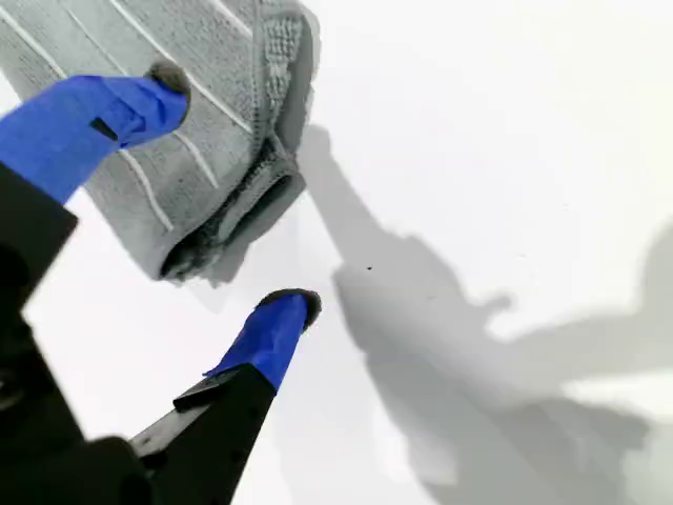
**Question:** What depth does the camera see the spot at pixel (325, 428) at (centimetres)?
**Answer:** Close to 20.8 cm.

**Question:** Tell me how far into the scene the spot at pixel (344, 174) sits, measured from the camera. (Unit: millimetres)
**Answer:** Looks like 169 mm.

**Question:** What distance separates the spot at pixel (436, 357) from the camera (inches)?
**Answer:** Depth: 6.8 in.

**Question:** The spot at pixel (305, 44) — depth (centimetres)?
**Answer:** 16.0 cm or so.

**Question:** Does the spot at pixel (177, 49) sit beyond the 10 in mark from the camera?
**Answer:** no

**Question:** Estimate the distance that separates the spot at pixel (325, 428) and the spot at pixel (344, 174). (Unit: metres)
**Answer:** The distance is about 0.112 m.

